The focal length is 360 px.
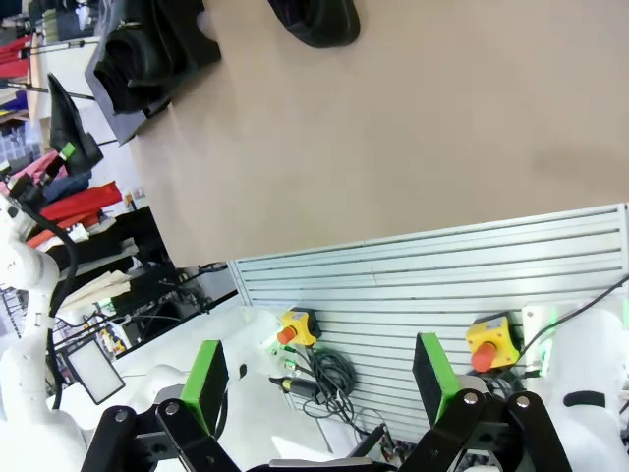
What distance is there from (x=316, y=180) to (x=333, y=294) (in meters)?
0.35

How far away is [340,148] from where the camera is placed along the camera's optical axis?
49.7cm

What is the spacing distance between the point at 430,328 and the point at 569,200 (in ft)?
1.37

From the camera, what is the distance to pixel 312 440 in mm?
1063

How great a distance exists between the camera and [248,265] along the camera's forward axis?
100.5 cm

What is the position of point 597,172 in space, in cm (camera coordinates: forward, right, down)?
(29.0, 29.6, -7.5)

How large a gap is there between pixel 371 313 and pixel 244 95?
51.2 cm

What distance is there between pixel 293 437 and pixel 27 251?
0.95 metres

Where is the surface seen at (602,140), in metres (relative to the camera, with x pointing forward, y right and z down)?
(0.273, 0.296, -0.107)

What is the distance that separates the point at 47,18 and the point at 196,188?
373.7 cm

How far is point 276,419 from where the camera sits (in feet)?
3.58

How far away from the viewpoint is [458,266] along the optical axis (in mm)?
591

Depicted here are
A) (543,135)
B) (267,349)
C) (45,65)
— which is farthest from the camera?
(45,65)

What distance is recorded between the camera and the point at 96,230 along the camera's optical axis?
1.72 m

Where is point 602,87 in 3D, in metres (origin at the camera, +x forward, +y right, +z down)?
(0.252, 0.290, -0.159)

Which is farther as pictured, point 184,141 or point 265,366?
point 265,366

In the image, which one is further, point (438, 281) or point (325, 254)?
point (325, 254)

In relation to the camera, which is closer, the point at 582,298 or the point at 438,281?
the point at 582,298

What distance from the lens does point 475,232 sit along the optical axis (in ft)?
1.80

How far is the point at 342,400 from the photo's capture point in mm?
900

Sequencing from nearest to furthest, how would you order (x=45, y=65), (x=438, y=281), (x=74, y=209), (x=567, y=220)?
(x=567, y=220) < (x=438, y=281) < (x=74, y=209) < (x=45, y=65)

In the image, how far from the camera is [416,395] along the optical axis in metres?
0.77

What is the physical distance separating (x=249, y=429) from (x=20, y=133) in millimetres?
6457
